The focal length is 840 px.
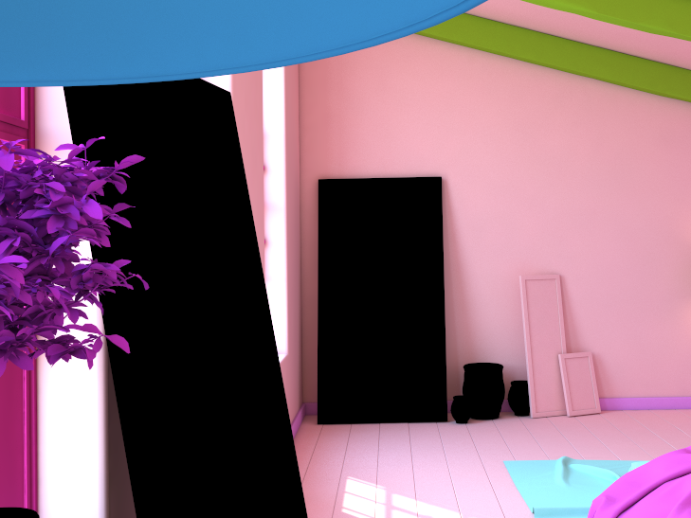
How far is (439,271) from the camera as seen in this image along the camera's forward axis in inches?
300

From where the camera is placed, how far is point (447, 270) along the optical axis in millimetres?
7836

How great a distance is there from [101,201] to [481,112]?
6.02m

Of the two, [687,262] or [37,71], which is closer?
[37,71]

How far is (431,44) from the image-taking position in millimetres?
7798

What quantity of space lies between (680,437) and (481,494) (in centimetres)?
224

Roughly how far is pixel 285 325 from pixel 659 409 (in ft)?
11.9

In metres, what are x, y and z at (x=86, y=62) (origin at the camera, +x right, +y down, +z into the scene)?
(-0.15, -0.11, 0.48)

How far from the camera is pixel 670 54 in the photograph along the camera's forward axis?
7.25m

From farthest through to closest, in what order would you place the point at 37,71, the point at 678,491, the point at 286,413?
1. the point at 678,491
2. the point at 286,413
3. the point at 37,71

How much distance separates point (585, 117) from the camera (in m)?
7.74

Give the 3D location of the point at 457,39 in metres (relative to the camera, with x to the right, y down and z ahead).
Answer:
(1.03, -2.03, 7.66)

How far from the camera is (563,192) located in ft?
25.5

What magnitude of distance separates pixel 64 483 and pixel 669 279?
649cm

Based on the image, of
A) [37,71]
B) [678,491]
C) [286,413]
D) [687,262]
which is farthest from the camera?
[687,262]

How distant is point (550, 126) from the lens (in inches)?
305

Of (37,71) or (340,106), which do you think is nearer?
(37,71)

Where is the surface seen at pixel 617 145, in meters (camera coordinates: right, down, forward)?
(2.56, -1.07, 7.73)

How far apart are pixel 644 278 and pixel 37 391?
6400 millimetres

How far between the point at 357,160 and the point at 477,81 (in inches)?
52.9

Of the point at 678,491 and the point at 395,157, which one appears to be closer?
the point at 678,491

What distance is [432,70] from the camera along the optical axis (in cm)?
781

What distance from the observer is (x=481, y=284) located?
25.7 ft
